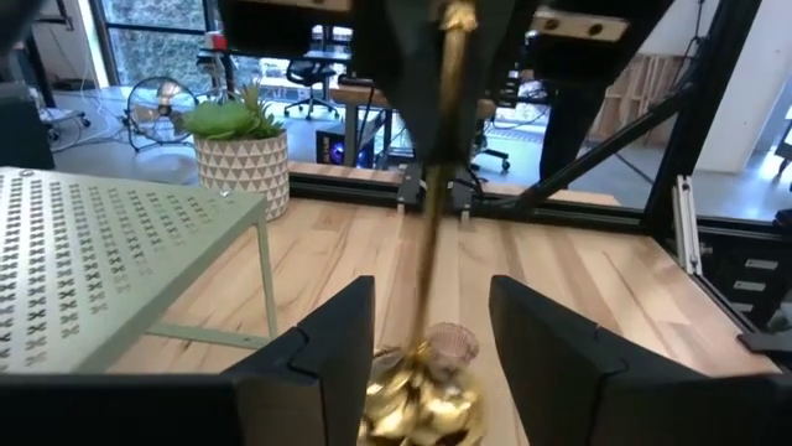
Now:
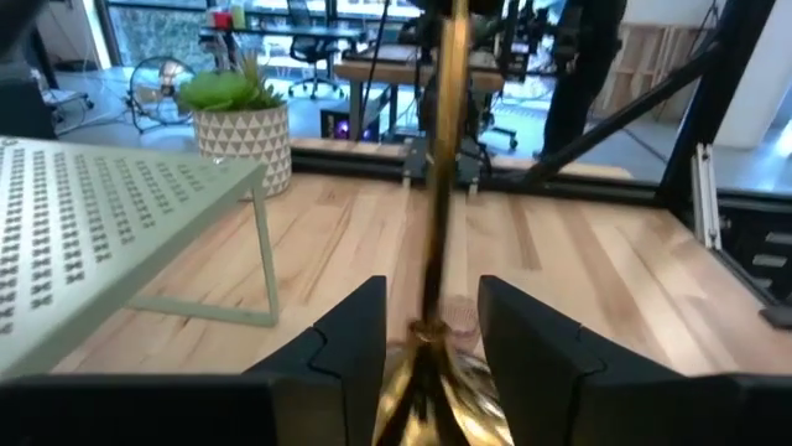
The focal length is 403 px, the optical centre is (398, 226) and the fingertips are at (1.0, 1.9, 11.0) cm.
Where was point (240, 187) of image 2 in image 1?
[246, 220]
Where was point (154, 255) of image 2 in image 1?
[169, 287]
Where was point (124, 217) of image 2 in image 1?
[140, 249]
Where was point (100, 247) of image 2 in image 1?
[120, 278]
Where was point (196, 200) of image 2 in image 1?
[205, 232]
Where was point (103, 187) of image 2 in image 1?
[117, 219]
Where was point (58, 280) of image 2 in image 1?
[84, 310]
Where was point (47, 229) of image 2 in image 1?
[69, 261]
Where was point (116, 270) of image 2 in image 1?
[136, 301]
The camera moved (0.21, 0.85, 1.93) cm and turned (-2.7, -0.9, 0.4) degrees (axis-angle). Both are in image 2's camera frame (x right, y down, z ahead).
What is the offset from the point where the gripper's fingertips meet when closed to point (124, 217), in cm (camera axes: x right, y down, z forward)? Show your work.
Match in image 1: (140, 249)
Lens distortion: small
Corrected for the turn = (140, 249) rotated by (2.7, 0.9, -0.4) degrees = (149, 232)
Shift in x = 149 − 124 = 25 px
Pixels from centre = 149 − 398 = -249 px
Depth = (focal length × move right − pixels from centre × move ahead) ÷ shift = (403 × 0.21 − (-249) × 1.93) ÷ 25 = (84.63 − (-480.57)) ÷ 25 = 565.2 ÷ 25 = 22.6 cm
Right of the camera ≈ -15.6 cm
Down from the camera ≈ -0.5 cm
From the fingertips = (right, down, depth) − fingertips = (-15.6, -0.5, 22.6) − (1.0, 1.9, 11.0) = (-16.6, -2.4, 11.6) cm
If I closed now, would that point be between the fingertips? no
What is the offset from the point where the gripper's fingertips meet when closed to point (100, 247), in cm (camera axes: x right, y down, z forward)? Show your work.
Match in image 1: (120, 278)
Lens distortion: small
Corrected for the turn = (120, 278) rotated by (2.7, 0.9, -0.4) degrees = (131, 260)
Shift in x = 131 − 100 = 31 px
Pixels from centre = 131 − 398 = -267 px
Depth = (focal length × move right − pixels from centre × move ahead) ÷ shift = (403 × 0.21 − (-267) × 1.93) ÷ 31 = (84.63 − (-515.31)) ÷ 31 = 599.94 ÷ 31 = 19.4 cm
Right of the camera ≈ -14.5 cm
Down from the camera ≈ 1.0 cm
From the fingertips = (right, down, depth) − fingertips = (-14.5, 1.0, 19.4) − (1.0, 1.9, 11.0) = (-15.5, -0.9, 8.4) cm
If I closed now, would that point be between the fingertips? no
